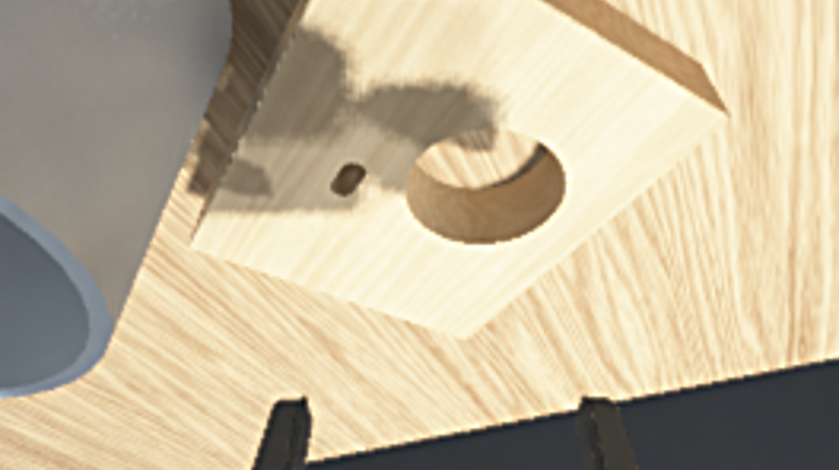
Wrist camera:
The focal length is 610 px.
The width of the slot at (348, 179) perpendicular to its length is 6 millimeters.
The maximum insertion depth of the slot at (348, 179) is 10 millimeters.
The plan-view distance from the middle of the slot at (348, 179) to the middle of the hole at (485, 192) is 35 millimeters.
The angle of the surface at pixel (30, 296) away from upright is 0 deg.
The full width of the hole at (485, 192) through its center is 41 millimeters.
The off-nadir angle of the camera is 48 deg.
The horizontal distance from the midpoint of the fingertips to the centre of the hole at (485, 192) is 12 millimeters.
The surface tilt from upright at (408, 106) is 90 deg.
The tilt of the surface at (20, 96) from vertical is 0 deg.
